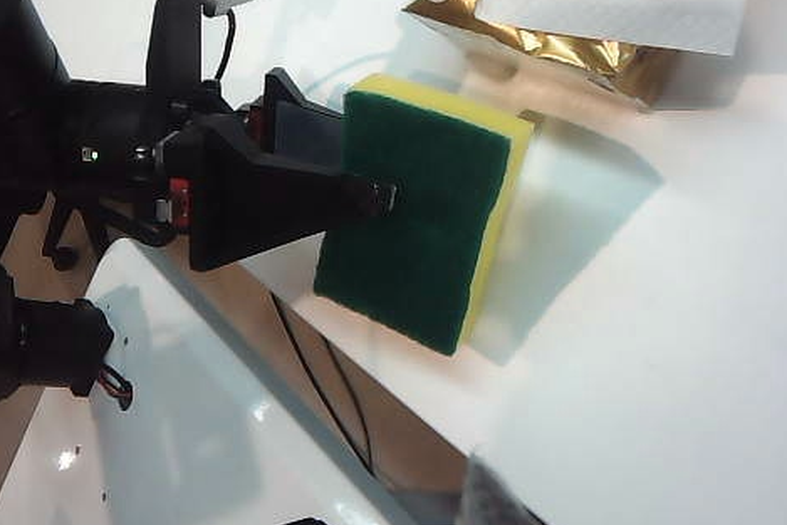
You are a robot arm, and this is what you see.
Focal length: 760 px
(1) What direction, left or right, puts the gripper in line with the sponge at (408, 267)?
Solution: right
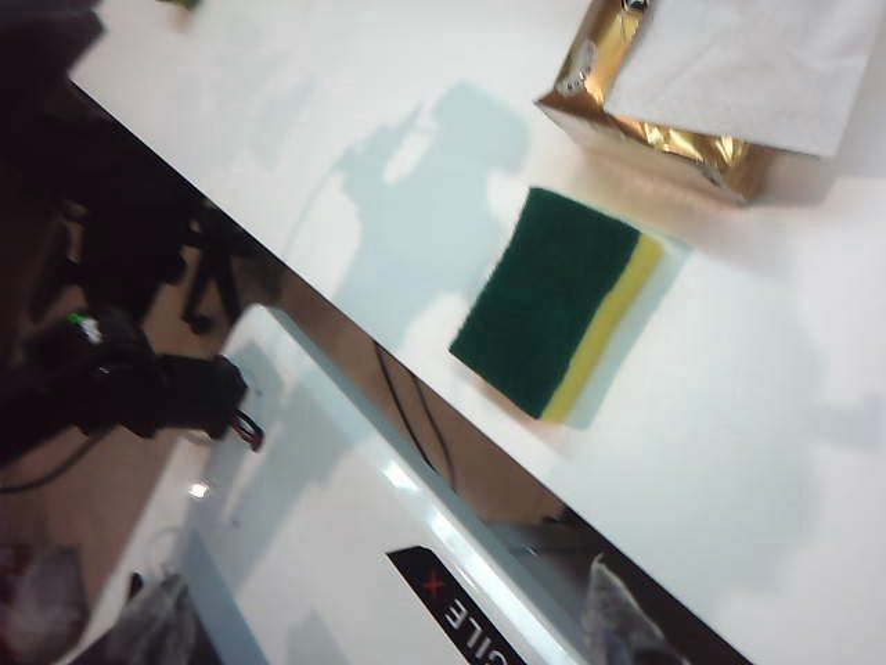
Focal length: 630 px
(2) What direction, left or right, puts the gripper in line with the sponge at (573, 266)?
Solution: right
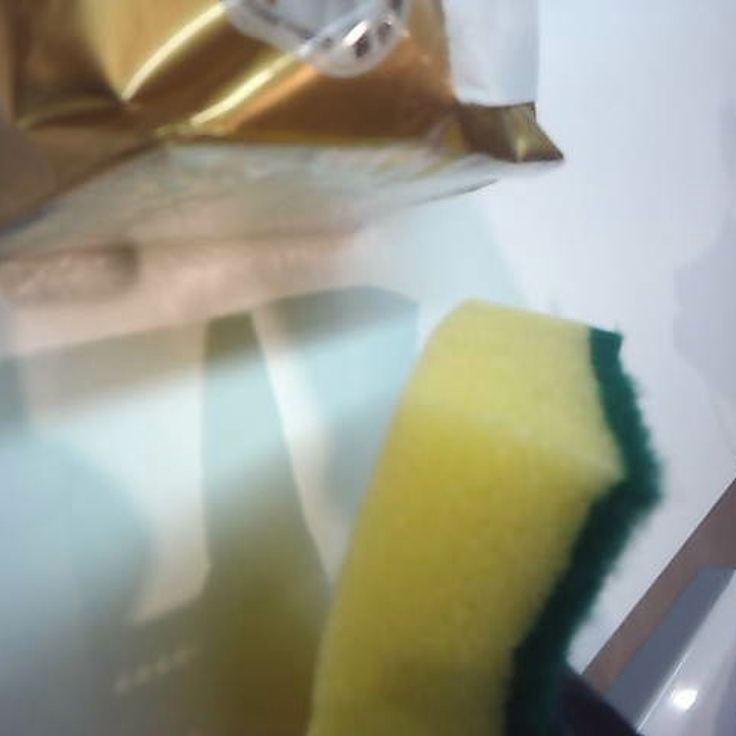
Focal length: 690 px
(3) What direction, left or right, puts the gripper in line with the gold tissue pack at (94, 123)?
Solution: left
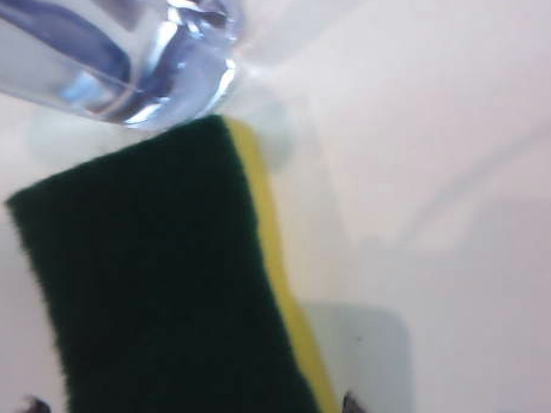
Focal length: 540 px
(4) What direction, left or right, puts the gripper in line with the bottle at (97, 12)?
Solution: left
